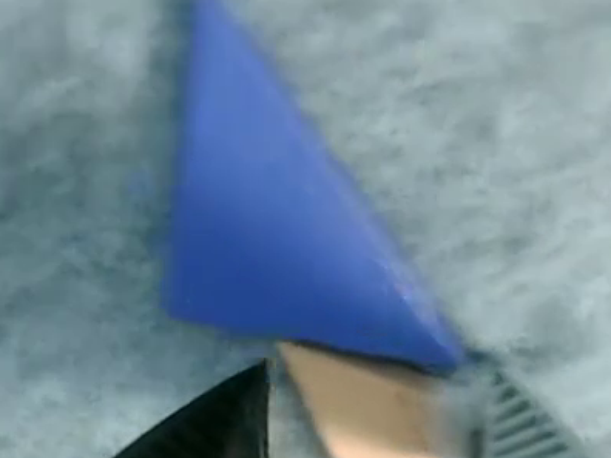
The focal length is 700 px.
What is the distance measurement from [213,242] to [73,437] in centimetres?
4.9

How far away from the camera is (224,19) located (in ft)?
0.314

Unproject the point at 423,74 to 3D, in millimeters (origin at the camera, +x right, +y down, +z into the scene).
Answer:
(16, -21, 99)

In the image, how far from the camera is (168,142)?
10.3 cm

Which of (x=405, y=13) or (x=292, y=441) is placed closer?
(x=405, y=13)

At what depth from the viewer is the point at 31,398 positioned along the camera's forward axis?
12.0 cm

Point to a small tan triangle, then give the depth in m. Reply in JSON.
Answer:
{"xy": [374, 429], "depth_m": 0.118}

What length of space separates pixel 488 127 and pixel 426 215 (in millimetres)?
15

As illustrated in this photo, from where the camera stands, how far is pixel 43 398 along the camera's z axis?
0.120 m

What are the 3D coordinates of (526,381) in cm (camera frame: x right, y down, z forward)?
(3.8, 2.6, 11.9)

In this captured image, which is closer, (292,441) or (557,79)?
(557,79)

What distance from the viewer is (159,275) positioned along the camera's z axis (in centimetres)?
11.1

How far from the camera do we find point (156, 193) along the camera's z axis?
10.6 centimetres

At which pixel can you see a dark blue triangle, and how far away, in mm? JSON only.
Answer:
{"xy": [266, 222], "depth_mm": 104}

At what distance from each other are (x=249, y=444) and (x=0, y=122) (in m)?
0.064

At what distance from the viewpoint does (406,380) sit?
0.384 ft

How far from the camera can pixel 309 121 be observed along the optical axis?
102 mm
